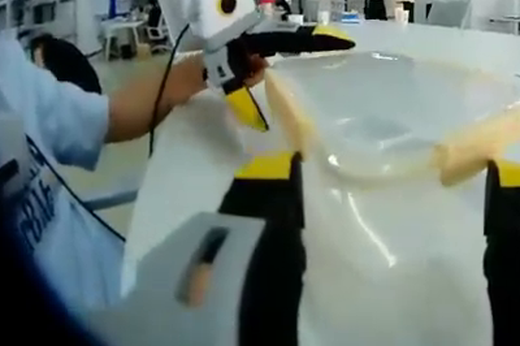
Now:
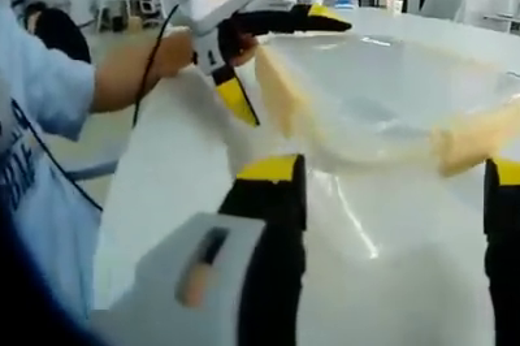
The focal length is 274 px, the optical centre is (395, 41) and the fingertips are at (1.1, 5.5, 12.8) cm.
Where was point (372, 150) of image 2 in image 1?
[378, 166]
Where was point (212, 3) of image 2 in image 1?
[222, 22]
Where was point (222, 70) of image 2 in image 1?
[232, 81]
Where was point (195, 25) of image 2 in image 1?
[206, 42]
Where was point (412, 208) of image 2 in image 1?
[422, 218]
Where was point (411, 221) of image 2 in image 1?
[421, 231]
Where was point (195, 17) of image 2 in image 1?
[206, 35]
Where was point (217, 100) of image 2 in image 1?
[230, 121]
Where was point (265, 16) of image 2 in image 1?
[272, 37]
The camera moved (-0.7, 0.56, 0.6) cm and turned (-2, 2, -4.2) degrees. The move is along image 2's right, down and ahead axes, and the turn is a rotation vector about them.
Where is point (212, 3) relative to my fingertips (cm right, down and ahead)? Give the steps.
Match in image 1: (222, 22)
Lens distortion: too large to triangulate
Depth by eye: about 22.2 cm
Right of the camera: about -17.9 cm
Down from the camera: about -3.8 cm
Offset = (right, down, depth) - fingertips = (-17.9, -3.8, 22.2) - (1.1, 5.5, 12.8) = (-19.0, -9.3, 9.4) cm
If I closed now, would that point be between the fingertips? no
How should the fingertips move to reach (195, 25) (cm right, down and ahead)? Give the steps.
Match in image 1: (206, 42)
Lens distortion: too large to triangulate
Depth by eye: about 21.6 cm
Right of the camera: about -19.7 cm
Down from the camera: about -1.6 cm
Offset = (right, down, depth) - fingertips = (-19.7, -1.6, 21.6) - (1.1, 5.5, 12.8) = (-20.8, -7.1, 8.8) cm
If I closed now, would that point be between the fingertips? no
